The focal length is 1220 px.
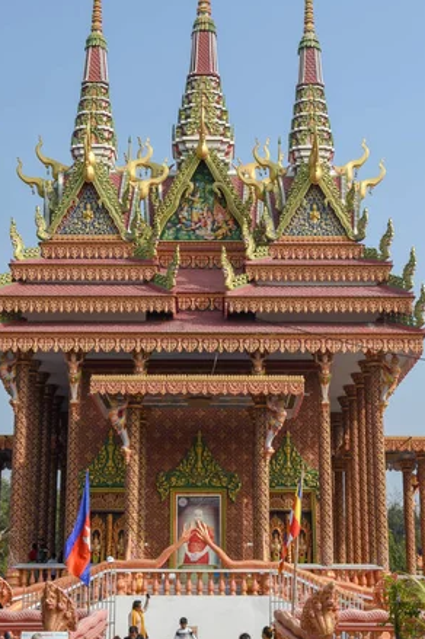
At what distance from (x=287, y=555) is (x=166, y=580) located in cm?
545

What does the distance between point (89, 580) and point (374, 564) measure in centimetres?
932

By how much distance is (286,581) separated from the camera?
21349mm

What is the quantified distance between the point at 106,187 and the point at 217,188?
289cm

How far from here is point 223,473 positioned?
2882cm

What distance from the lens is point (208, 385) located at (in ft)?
84.7

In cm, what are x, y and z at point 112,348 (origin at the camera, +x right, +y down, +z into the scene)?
(-220, 64, 2698)

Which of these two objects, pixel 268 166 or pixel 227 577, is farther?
pixel 268 166

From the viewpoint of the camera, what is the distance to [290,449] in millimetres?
29247

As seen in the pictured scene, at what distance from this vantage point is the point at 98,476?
28812 millimetres

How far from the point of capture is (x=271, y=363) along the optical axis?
29712 millimetres

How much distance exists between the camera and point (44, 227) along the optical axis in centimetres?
2989

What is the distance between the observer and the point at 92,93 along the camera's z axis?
35.8 m

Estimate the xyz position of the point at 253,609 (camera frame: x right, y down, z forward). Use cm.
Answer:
(71, 496, 2094)

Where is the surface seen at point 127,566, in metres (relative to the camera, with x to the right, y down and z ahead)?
(-1.54, 4.49, 22.18)

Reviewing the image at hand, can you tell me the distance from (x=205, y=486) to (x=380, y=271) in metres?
6.51

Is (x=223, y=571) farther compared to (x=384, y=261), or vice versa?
(x=384, y=261)

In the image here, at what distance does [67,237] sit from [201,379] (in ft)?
20.3

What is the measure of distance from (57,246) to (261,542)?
901cm

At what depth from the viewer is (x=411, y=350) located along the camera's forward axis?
89.0 feet
